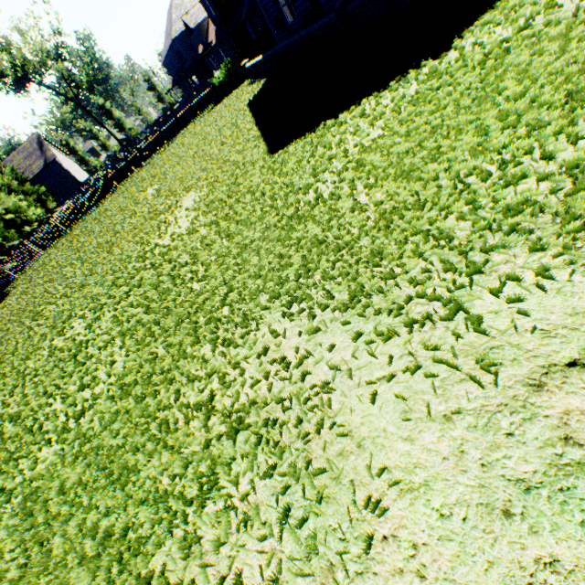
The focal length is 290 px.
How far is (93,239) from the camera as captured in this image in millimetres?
12672

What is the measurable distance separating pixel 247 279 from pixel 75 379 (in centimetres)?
350

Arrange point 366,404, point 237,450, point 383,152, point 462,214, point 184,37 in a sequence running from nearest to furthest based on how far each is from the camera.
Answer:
1. point 366,404
2. point 237,450
3. point 462,214
4. point 383,152
5. point 184,37

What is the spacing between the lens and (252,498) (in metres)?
2.05

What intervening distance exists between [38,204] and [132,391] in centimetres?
3773

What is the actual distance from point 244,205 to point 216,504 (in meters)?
4.67

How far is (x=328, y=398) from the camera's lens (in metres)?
2.18

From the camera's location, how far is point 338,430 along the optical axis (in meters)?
2.02

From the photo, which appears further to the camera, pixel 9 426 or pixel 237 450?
pixel 9 426

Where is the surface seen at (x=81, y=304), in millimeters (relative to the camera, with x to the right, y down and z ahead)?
(-5253, 308, 7293)

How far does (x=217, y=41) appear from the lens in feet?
95.4

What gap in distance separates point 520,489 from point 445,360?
2.30 feet

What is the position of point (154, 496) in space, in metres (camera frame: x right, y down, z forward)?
(-1.15, 1.71, 2.44)

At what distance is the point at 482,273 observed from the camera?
7.10 ft

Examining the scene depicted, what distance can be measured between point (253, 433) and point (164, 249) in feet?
17.3

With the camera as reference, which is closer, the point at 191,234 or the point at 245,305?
the point at 245,305

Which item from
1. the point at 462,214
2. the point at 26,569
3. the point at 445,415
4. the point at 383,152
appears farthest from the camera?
the point at 383,152

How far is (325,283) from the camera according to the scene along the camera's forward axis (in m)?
2.97

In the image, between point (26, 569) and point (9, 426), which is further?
point (9, 426)

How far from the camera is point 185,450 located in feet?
8.72

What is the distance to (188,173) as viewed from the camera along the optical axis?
34.4ft

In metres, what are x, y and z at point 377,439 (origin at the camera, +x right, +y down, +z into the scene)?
(0.54, 0.93, 1.86)

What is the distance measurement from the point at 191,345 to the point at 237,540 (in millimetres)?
2103
